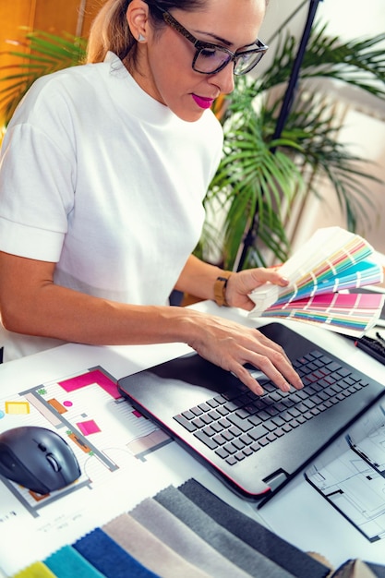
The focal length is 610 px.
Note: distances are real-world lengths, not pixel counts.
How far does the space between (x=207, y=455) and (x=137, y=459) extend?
0.09 m

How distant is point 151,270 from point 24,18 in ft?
6.17

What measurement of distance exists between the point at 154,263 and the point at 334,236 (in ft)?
1.18

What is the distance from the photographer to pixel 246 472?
73 cm

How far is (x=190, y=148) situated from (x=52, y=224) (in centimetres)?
38

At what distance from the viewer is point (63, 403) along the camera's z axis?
0.81m

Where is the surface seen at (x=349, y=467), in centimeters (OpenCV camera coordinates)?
(21, 24, 83)

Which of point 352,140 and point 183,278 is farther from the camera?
point 352,140

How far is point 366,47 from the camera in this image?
188cm

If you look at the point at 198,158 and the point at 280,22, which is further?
the point at 280,22

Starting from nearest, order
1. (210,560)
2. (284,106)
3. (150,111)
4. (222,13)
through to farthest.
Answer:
(210,560) → (222,13) → (150,111) → (284,106)

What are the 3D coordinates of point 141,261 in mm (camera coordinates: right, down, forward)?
(-96, -52, 1150)

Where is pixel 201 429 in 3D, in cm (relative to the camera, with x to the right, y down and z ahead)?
(1, 18, 78)

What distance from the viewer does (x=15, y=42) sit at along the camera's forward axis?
2566 millimetres

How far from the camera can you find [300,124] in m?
2.14

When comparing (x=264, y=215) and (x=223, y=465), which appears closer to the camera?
(x=223, y=465)

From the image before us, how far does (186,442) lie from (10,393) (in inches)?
9.8

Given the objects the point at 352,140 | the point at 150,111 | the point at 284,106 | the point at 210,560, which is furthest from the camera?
the point at 352,140

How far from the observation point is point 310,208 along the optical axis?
8.80 feet

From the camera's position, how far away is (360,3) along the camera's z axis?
7.28 feet

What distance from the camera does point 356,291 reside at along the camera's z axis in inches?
49.3

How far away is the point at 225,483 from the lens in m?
0.72

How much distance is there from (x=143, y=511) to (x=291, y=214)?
220cm
